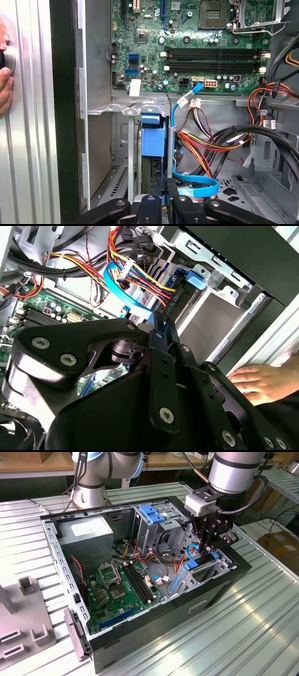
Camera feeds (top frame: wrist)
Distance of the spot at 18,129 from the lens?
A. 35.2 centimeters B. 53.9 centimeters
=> A. 35.2 centimeters
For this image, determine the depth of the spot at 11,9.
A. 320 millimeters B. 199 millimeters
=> A. 320 millimeters
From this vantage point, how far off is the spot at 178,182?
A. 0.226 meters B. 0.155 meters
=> A. 0.226 meters
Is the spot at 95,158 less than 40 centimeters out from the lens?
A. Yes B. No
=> A. Yes
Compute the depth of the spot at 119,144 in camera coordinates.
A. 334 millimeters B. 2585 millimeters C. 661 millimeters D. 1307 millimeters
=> A. 334 millimeters
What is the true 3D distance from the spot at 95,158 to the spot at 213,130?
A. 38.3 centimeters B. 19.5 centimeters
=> B. 19.5 centimeters
